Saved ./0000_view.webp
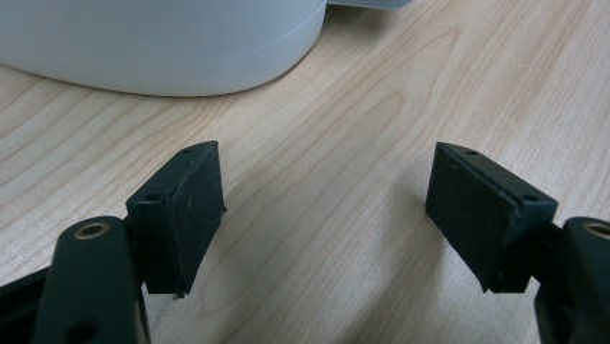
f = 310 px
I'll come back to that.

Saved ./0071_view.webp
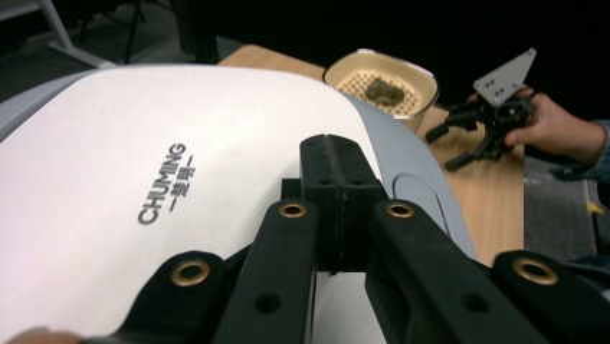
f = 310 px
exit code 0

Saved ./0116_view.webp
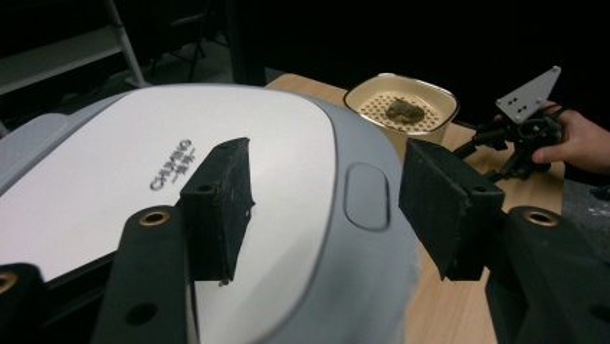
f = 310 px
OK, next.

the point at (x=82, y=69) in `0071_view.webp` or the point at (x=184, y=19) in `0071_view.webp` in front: point at (x=184, y=19) in `0071_view.webp`
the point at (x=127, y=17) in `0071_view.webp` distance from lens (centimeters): 212.8
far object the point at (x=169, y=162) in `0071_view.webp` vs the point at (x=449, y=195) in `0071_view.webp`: point at (x=449, y=195) in `0071_view.webp`
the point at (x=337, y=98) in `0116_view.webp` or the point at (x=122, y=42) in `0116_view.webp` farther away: point at (x=122, y=42) in `0116_view.webp`
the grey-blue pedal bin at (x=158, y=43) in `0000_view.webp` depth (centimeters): 9.9
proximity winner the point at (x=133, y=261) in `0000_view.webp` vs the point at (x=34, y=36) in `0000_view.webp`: point at (x=133, y=261) in `0000_view.webp`
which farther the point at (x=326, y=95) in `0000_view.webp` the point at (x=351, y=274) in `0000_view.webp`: point at (x=326, y=95) in `0000_view.webp`
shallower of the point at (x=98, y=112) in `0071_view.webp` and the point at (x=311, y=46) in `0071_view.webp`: point at (x=98, y=112) in `0071_view.webp`
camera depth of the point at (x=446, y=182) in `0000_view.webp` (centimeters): 8.2
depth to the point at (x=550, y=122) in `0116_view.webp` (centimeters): 41.4
